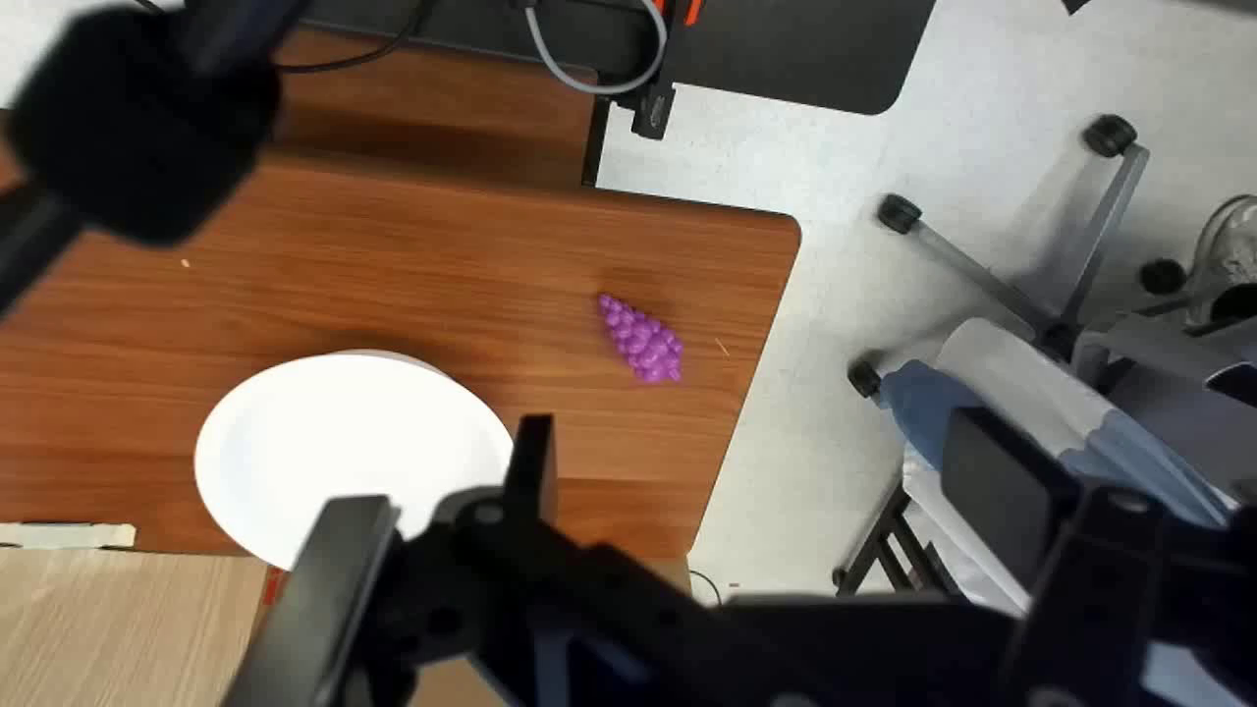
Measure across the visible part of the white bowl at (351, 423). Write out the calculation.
Actual span ~ 20.1 cm
Edge pixels: (199, 488), (493, 413)
Apparent span = sqrt((493 - 199)**2 + (488 - 413)**2) = 303 px
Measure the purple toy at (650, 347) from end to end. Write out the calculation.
Actual span ~ 7.6 cm
Edge pixels: (613, 296), (674, 380)
Apparent span = sqrt((674 - 613)**2 + (380 - 296)**2) = 104 px
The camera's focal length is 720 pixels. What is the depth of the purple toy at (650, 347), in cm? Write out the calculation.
Depth = focal length * actual span / apparent span = 720 * 7.6 / 104 = 52.6 cm
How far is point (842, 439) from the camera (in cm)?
175.5
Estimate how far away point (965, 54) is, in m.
1.25
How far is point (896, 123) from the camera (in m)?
1.31
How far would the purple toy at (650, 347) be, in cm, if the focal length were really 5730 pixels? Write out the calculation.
Depth = focal length * actual span / apparent span = 5730 * 7.6 / 104 = 418.7 cm
